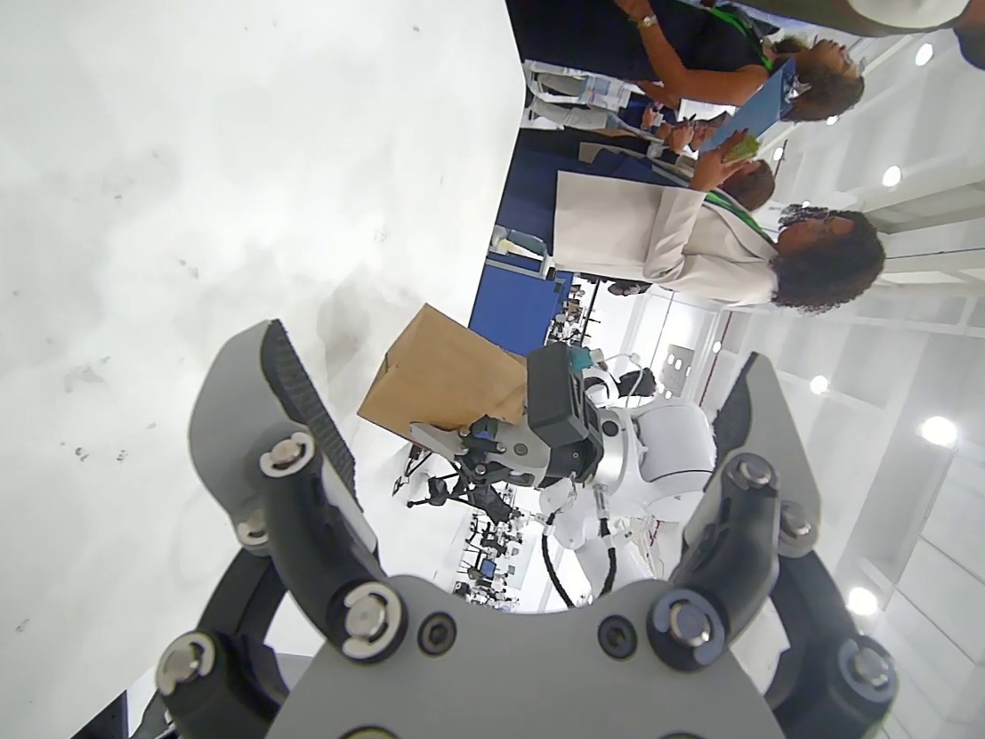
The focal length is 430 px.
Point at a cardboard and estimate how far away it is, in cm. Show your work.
Pixel: (441, 375)
Edge pixels: (385, 356), (517, 422)
Apparent size = √((517 − 385)² + (422 − 356)²) = 148 px
Real size ≈ 12.3 cm
Depth = focal length × real size ÷ apparent size = 430 × 12.3 ÷ 148 = 35.7 cm
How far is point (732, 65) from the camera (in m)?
1.33
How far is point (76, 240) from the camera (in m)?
0.14
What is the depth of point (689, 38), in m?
1.35
